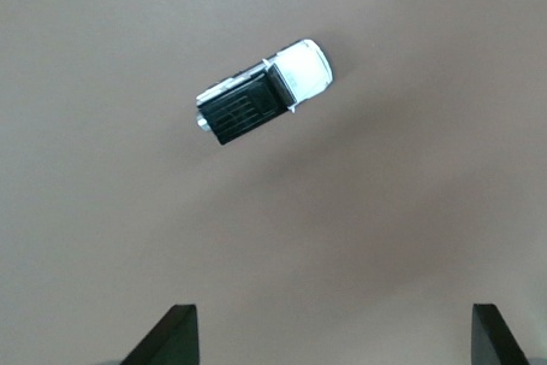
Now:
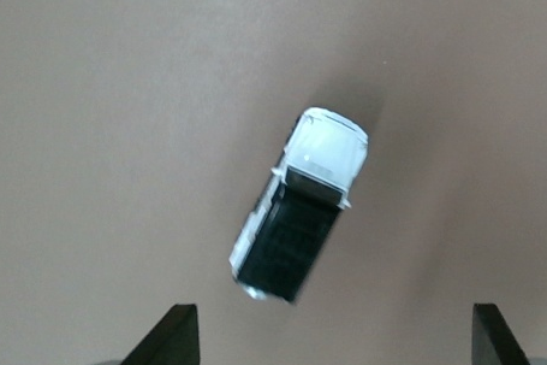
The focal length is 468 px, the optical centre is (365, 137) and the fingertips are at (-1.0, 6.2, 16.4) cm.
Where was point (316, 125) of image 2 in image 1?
[306, 52]
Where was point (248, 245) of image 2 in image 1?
[218, 92]
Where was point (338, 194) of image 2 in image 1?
[292, 101]
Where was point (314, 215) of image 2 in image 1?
[271, 102]
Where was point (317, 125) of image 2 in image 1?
[307, 52]
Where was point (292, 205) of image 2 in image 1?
[261, 86]
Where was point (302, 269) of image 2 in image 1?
[241, 128]
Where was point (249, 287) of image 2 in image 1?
[202, 117]
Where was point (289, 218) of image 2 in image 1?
[254, 93]
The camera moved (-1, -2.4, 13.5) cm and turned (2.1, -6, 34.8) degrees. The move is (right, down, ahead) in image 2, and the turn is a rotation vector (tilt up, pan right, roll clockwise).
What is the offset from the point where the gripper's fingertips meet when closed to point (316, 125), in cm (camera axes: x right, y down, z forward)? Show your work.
Same point in image 1: (306, 52)
Lens distortion: small
With the camera's turn undone = (306, 52) rotated by (-2.1, 6, -34.8) degrees = (320, 103)
Disparity in y = 103 − 125 = -22 px
Pixels from centre = 103 − 137 = -34 px
Depth = (focal length × move down − pixels from centre × move ahead) ÷ disparity = (468 × (-2.4) − (-34) × 13.5) ÷ (-22) = (-1123.2 − (-459)) ÷ (-22) = -664.2 ÷ (-22) = 30.2 cm
Right of the camera = (x − centre x) × depth ÷ focal length = (316 − 365) × 30.2 ÷ 468 = -3.2 cm
Down from the camera = (y − centre y) × depth ÷ focal length = (125 − 137) × 30.2 ÷ 468 = -0.8 cm
From the fingertips = (right, down, depth) − fingertips = (-3.2, -0.8, 30.2) − (-1.0, 6.2, 16.4) = (-2.2, -7.0, 13.8) cm
Between the fingers? no
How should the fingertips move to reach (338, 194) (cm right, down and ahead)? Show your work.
Same point in image 1: (292, 101)
Lens distortion: small
With the camera's turn undone = (292, 101) rotated by (-2.1, 6, -34.8) degrees = (336, 151)
Disparity in y = 151 − 194 = -43 px
Pixels from centre = 151 − 137 = 14 px
Depth = (focal length × move down − pixels from centre × move ahead) ÷ disparity = (468 × (-2.4) − 14 × 13.5) ÷ (-43) = (-1123.2 − 189) ÷ (-43) = -1312.2 ÷ (-43) = 30.5 cm
Right of the camera = (x − centre x) × depth ÷ focal length = (338 − 365) × 30.5 ÷ 468 = -1.8 cm
Down from the camera = (y − centre y) × depth ÷ focal length = (194 − 137) × 30.5 ÷ 468 = 3.7 cm
From the fingertips = (right, down, depth) − fingertips = (-1.8, 3.7, 30.5) − (-1.0, 6.2, 16.4) = (-0.8, -2.5, 14.1) cm
Between the fingers? no
